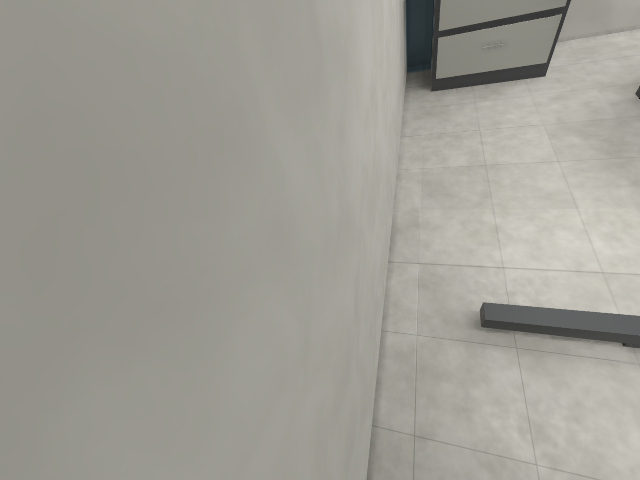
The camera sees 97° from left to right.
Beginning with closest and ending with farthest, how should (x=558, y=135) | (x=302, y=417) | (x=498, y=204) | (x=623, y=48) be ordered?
(x=302, y=417)
(x=498, y=204)
(x=558, y=135)
(x=623, y=48)

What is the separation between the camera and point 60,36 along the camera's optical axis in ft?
0.66

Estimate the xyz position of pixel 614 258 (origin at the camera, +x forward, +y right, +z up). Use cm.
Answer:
(199.7, 206.5, -13.0)

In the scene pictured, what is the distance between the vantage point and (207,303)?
34.8 cm

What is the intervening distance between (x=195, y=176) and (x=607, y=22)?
5690 mm

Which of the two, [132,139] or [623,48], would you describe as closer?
[132,139]

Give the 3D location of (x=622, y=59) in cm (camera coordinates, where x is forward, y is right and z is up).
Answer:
(331.0, 351.6, 209.8)

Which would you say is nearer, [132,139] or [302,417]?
[132,139]

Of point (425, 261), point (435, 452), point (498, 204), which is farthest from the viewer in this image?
point (498, 204)

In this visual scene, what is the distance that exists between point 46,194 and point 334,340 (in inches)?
32.16

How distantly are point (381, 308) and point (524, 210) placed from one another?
152.3cm

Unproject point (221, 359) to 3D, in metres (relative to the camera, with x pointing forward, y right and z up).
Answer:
(0.376, -0.130, -0.158)

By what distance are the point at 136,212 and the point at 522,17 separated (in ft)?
14.44

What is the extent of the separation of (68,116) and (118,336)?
0.581 ft

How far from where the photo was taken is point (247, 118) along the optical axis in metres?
0.42

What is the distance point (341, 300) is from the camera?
96.6 centimetres

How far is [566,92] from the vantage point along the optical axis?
3.20 metres

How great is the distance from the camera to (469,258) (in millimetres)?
2267

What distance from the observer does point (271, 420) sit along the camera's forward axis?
0.51 m

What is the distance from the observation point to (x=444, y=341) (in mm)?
1941

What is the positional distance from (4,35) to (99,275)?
0.16 meters

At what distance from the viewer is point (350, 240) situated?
1070 mm

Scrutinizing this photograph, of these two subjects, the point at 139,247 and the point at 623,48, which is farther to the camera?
the point at 623,48
